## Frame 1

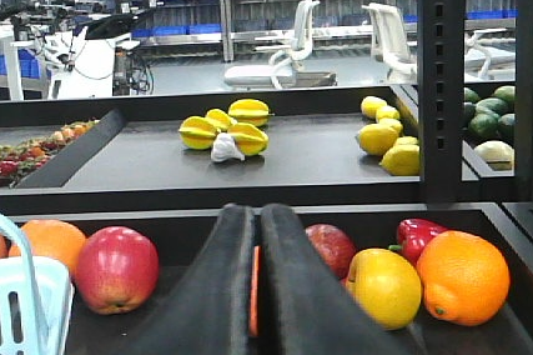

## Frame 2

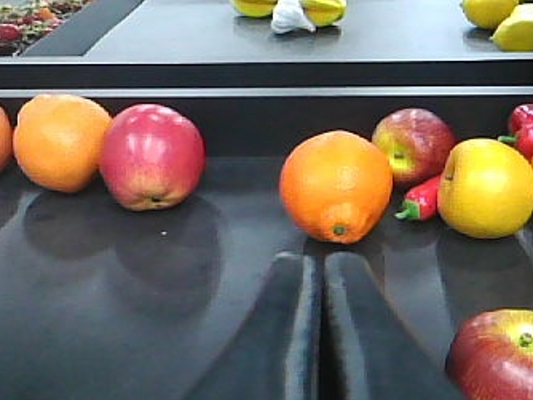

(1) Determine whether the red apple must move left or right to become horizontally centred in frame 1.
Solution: right
